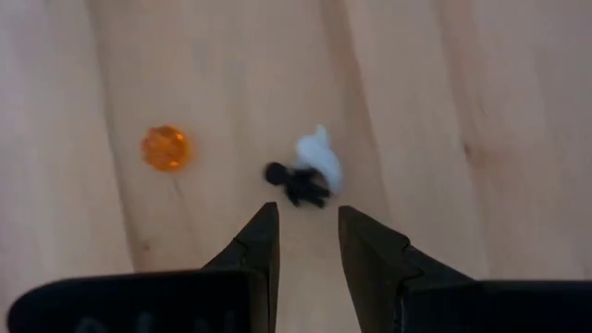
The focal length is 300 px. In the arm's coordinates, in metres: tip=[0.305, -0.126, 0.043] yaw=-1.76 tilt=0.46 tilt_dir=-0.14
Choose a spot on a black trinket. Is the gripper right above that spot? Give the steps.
Black trinket: pixel (296, 181)
Going straight down, the gripper lands at: (319, 216)
Offset right in the picture: about -0.011 m
Offset up in the picture: about 0.017 m
Picture right, in the arm's axes = (cos(yaw), sin(yaw)) = (cos(-1.76), sin(-1.76)) = (-0.188, -0.982)
Picture up, in the arm's axes = (-sin(yaw), cos(yaw)) = (0.982, -0.188)
Move = offset right * picture right + offset up * picture up = -0.011 * (-0.188, -0.982) + 0.017 * (0.982, -0.188) = (0.019, 0.008) m
Goal = tip + move = (0.305, -0.126) + (0.019, 0.008) = (0.324, -0.118) m
Distance to move = sqrt(0.019^2 + 0.008^2) = 0.021 m
Lined up (within 0.02 m)? 0.021 >= 0.02, so no
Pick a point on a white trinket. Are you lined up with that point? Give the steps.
White trinket: pixel (320, 159)
Going straight down, the gripper lands at: (319, 216)
Offset right in the picture: about 0.001 m
Offset up in the picture: about 0.029 m
Picture right, in the arm's axes = (cos(yaw), sin(yaw)) = (cos(-1.76), sin(-1.76)) = (-0.188, -0.982)
Picture up, in the arm's axes = (-sin(yaw), cos(yaw)) = (0.982, -0.188)
Move = offset right * picture right + offset up * picture up = 0.001 * (-0.188, -0.982) + 0.029 * (0.982, -0.188) = (0.028, -0.006) m
Goal = tip + move = (0.305, -0.126) + (0.028, -0.006) = (0.333, -0.132) m
Distance to move = sqrt(0.028^2 + (-0.006)^2) = 0.029 m
Lined up (within 0.02 m)? 0.029 >= 0.02, so no
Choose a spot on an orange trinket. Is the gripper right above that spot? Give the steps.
Orange trinket: pixel (166, 147)
Going straight down, the gripper lands at: (319, 216)
Offset right in the picture: about -0.079 m
Offset up in the picture: about 0.035 m
Picture right, in the arm's axes = (cos(yaw), sin(yaw)) = (cos(-1.76), sin(-1.76)) = (-0.188, -0.982)
Picture up, in the arm's axes = (-sin(yaw), cos(yaw)) = (0.982, -0.188)
Move = offset right * picture right + offset up * picture up = -0.079 * (-0.188, -0.982) + 0.035 * (0.982, -0.188) = (0.049, 0.071) m
Goal = tip + move = (0.305, -0.126) + (0.049, 0.071) = (0.354, -0.055) m
Distance to move = sqrt(0.049^2 + 0.071^2) = 0.086 m
Lined up (within 0.02 m)? 0.086 >= 0.02, so no
